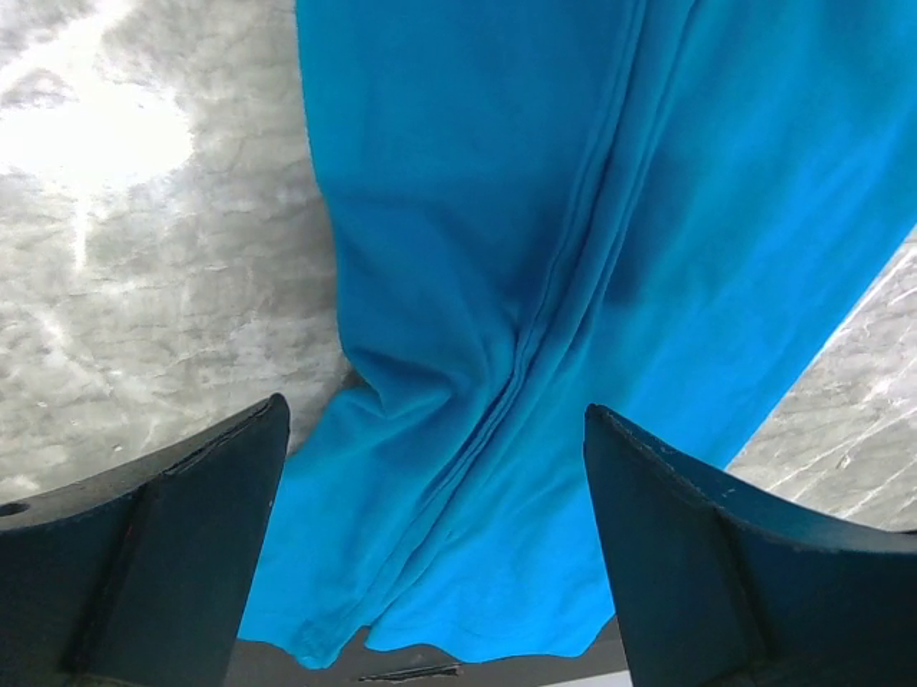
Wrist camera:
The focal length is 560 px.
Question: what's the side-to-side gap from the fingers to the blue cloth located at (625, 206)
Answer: Right: 0.05 meters

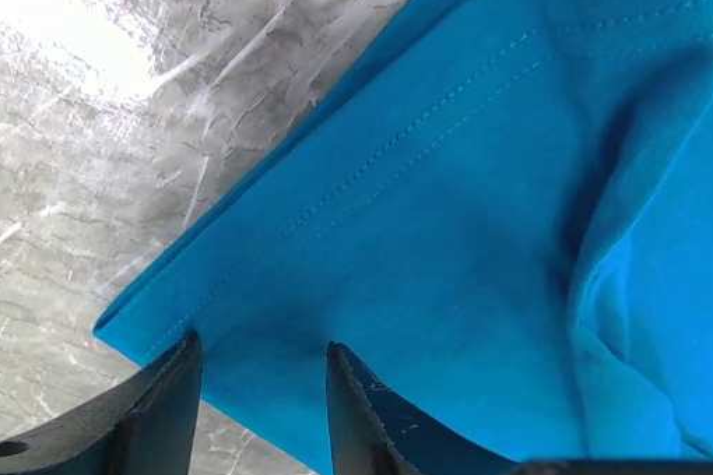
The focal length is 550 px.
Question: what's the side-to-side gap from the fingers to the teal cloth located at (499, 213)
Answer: Right: 0.06 meters

